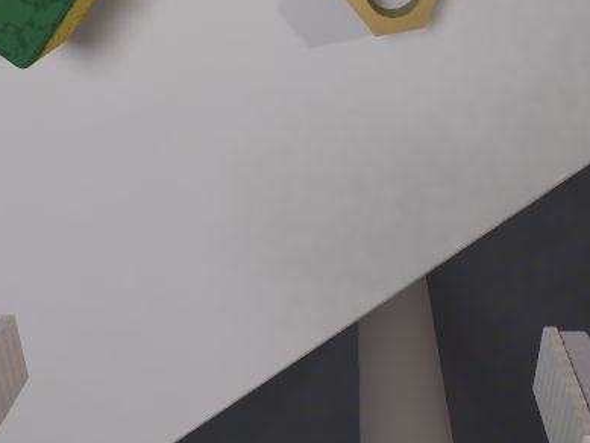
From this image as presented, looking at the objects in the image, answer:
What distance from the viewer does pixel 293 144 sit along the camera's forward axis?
0.865 feet

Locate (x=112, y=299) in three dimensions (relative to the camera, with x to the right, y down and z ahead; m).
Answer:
(-0.068, 0.030, 0.296)

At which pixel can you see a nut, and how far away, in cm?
(402, 14), 23.1 cm

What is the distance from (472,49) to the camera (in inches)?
9.65

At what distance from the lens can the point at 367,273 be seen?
28.4 cm

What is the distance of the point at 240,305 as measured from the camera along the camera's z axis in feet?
0.963

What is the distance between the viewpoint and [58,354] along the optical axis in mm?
309

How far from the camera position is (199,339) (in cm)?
30.1

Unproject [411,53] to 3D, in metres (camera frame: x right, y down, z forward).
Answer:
(0.037, -0.053, 0.247)

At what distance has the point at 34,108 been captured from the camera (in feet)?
0.868

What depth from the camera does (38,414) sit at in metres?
0.323
